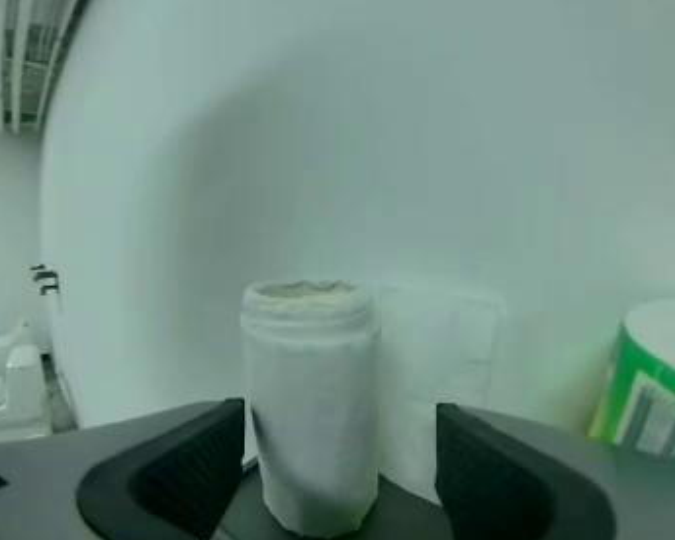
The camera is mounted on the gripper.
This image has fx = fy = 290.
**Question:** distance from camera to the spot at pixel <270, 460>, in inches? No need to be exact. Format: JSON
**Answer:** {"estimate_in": 4}

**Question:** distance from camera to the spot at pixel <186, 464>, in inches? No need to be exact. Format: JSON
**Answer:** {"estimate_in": 3}

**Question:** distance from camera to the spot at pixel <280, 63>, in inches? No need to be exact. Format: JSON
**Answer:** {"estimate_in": 7}

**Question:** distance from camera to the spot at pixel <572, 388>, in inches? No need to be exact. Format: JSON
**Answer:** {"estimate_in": 4}

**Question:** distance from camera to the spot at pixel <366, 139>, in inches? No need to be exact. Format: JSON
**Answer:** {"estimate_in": 6}

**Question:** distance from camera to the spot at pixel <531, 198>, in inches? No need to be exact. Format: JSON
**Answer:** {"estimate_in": 4}

